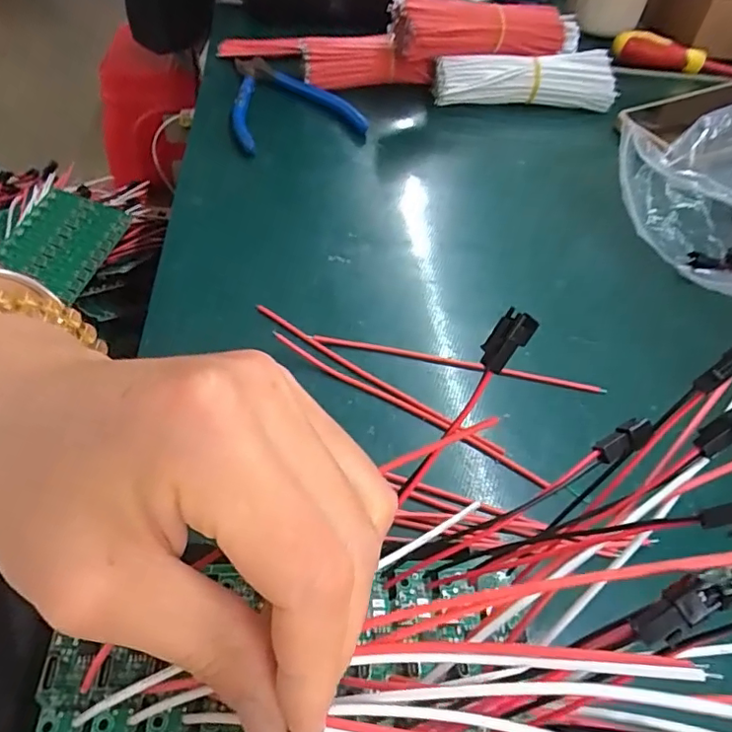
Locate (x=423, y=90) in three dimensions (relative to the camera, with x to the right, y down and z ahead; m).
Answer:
(0.049, -0.232, 0.466)

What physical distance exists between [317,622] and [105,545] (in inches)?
1.74

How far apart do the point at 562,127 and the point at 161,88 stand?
3.189ft

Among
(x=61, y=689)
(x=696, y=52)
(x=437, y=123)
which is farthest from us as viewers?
(x=696, y=52)

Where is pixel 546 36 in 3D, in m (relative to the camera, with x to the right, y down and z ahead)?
(0.148, -0.270, 0.454)

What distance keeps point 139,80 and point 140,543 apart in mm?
1319

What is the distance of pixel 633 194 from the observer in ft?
1.212

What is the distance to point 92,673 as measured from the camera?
6.02 inches

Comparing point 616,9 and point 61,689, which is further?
point 616,9

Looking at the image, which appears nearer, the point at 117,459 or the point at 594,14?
the point at 117,459

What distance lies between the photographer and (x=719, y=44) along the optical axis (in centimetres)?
53.2

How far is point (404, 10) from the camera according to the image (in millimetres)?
417

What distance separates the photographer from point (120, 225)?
1.914 ft

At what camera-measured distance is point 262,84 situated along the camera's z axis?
461 millimetres

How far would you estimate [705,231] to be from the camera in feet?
1.130

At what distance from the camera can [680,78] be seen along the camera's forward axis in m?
0.513

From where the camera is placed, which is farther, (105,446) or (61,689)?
(61,689)

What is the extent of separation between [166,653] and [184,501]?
38 mm

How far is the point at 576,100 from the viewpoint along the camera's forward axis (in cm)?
45.5

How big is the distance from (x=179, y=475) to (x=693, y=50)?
58.9 cm

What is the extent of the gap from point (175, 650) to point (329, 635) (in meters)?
0.036

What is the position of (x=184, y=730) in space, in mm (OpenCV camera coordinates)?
(-49, 98, 148)

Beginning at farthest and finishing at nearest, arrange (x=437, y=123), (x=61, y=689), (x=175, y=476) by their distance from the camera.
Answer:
1. (x=437, y=123)
2. (x=61, y=689)
3. (x=175, y=476)
